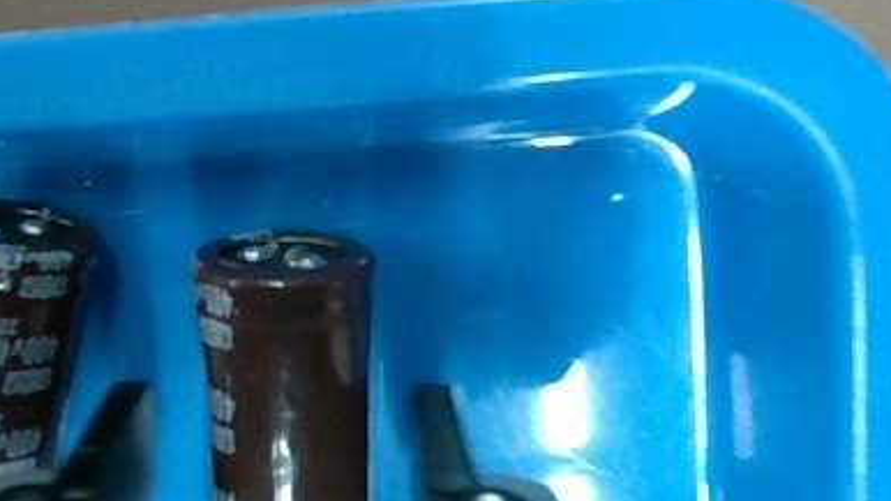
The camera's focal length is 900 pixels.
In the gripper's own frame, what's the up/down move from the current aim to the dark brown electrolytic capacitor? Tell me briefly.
The dark brown electrolytic capacitor is 2.1 cm up.
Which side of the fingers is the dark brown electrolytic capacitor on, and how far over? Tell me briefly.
Probably 0.3 cm to the right.
